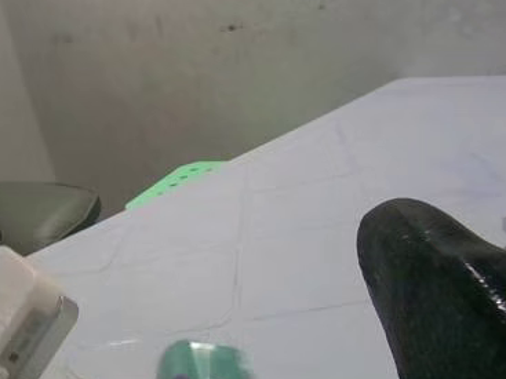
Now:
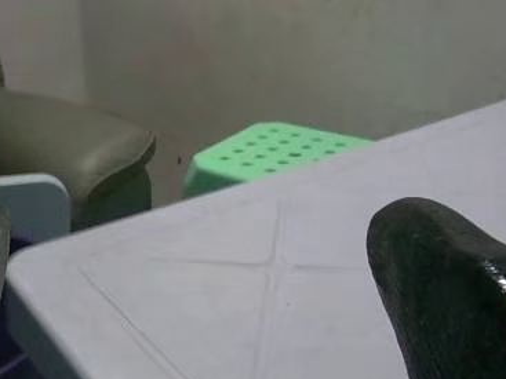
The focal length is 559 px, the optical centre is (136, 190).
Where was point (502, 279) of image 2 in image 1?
on the gripper
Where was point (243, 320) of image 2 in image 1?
[76, 301]
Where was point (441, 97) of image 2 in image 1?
[315, 113]
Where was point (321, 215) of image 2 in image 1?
[153, 227]
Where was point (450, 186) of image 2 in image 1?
[254, 188]
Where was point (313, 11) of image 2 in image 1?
[205, 65]
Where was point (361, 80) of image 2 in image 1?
[254, 112]
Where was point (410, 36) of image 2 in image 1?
[279, 70]
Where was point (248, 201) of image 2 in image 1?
[106, 229]
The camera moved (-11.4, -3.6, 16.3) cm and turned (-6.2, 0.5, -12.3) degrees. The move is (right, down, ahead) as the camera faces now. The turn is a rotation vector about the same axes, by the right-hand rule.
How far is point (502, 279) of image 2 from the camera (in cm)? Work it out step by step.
Same point in image 1: it moves with the camera, so can't triangulate
Depth by eye ≈ 6.9 cm
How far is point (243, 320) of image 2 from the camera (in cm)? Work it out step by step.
Same point in image 1: (76, 301)
Lens distortion: small
Corrected for the turn = (76, 301) rotated by (6.2, -0.5, 12.3) degrees = (56, 224)
Disparity in x = 56 - 243 = -187 px
Pixels from centre = 56 - 136 = -80 px
Depth = (focal length · move right - pixels from centre · move ahead) / disparity = (559 · (-11.4) - (-80) · 16.3) / (-187) = (-6372.6 - (-1304)) / (-187) = -5068.6 / (-187) = 27.1 cm
